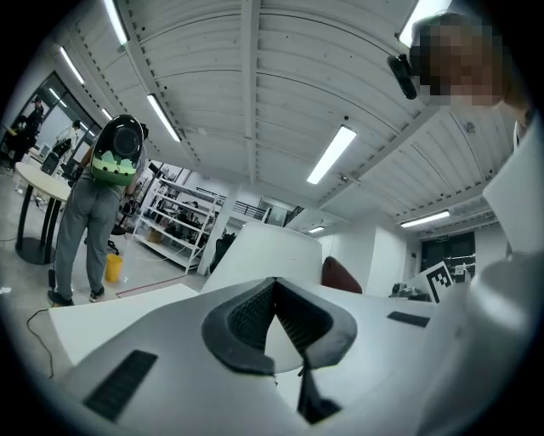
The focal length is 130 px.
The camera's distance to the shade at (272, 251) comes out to 0.16 meters.
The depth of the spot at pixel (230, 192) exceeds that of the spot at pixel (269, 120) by 1.68 meters.
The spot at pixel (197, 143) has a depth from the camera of 2.72 meters.
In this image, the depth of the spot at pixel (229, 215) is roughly 3.29 meters.
